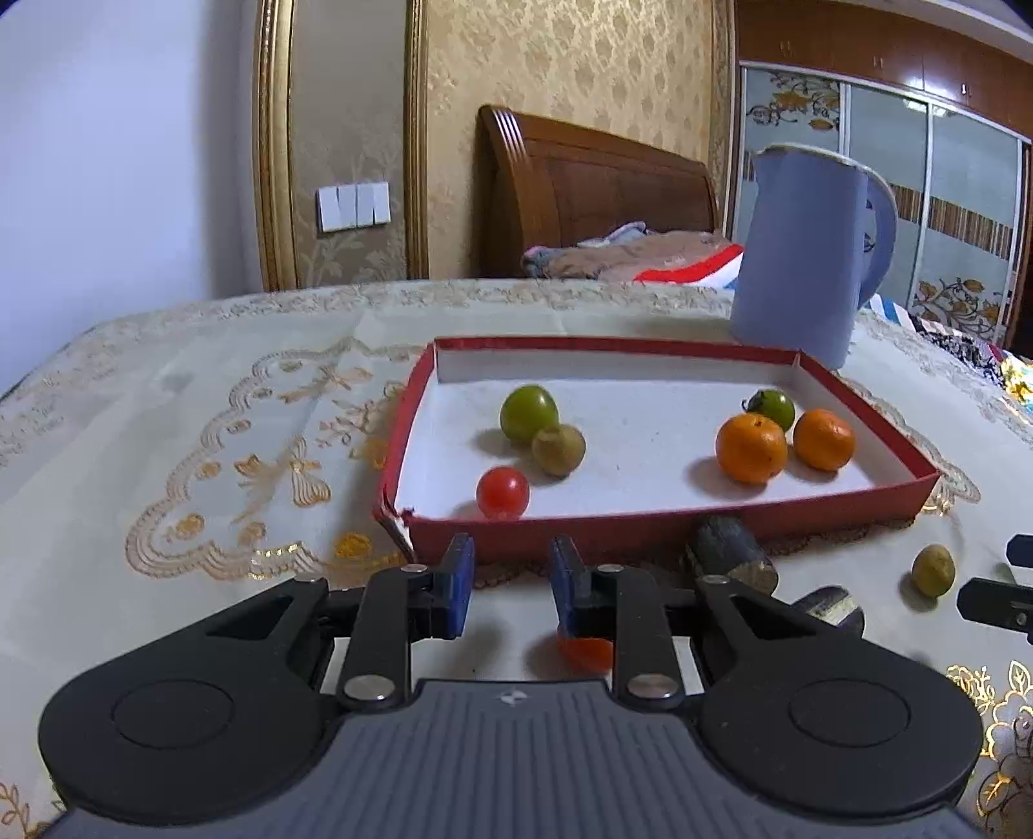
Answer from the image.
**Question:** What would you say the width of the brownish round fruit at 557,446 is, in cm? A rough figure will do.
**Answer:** 3

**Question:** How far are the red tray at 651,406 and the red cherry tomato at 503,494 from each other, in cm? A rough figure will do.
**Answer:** 16

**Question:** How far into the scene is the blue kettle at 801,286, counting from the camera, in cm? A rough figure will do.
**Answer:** 41

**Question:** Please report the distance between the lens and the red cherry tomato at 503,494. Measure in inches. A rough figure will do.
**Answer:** 9

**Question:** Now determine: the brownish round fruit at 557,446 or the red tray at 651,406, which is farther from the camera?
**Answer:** red tray

